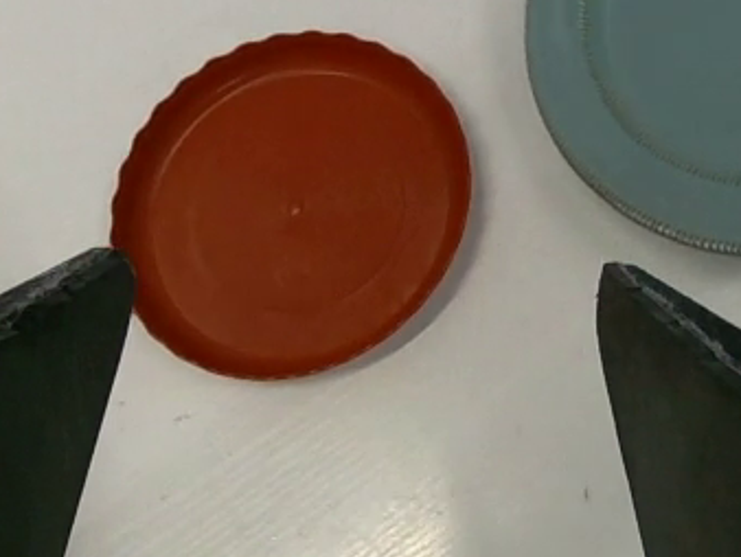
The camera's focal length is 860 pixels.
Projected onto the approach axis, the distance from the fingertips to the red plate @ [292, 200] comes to 17 centimetres.
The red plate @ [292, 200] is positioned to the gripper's left.
